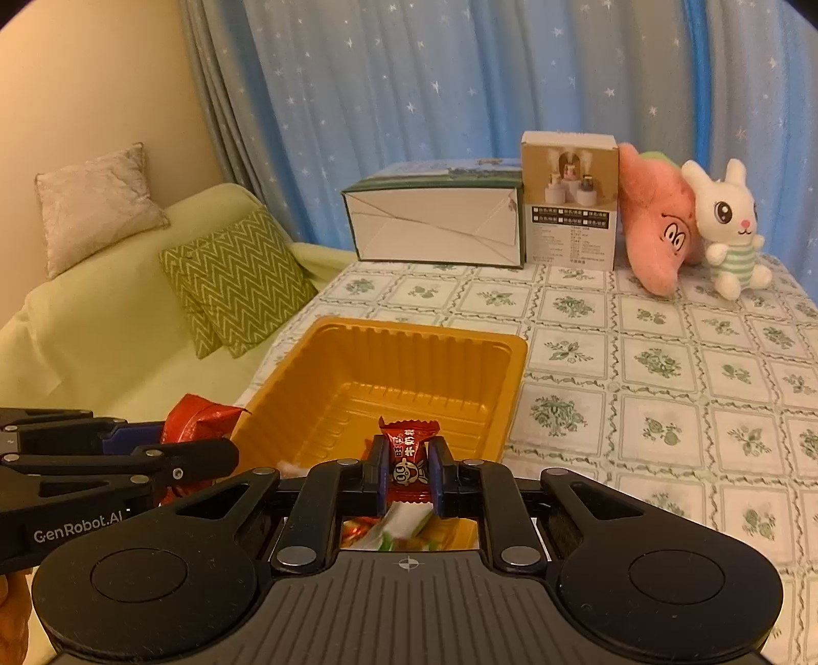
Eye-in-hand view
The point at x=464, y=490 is 7 in above the work surface.
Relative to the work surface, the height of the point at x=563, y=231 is 2 in.
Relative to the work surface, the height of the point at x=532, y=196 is 4 in.
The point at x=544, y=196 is 4 in above the work surface.
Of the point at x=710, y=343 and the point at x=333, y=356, the point at x=710, y=343 is lower.
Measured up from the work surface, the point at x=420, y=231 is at 2 in.
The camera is 11 in above the work surface.
